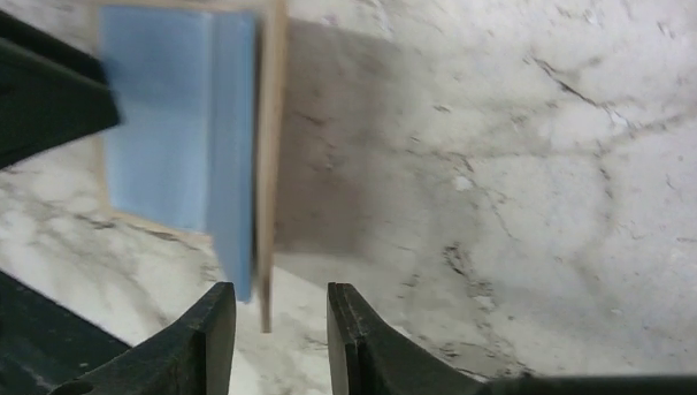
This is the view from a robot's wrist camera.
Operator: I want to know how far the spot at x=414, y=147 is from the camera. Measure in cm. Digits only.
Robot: 19
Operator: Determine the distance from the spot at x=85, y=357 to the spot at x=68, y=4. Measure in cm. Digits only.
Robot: 21
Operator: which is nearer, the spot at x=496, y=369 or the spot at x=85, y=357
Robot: spot at x=496, y=369
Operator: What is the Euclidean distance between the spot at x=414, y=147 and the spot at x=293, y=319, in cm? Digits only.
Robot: 10
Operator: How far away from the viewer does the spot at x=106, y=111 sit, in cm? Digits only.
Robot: 17
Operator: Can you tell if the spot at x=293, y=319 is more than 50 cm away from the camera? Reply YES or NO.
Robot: NO
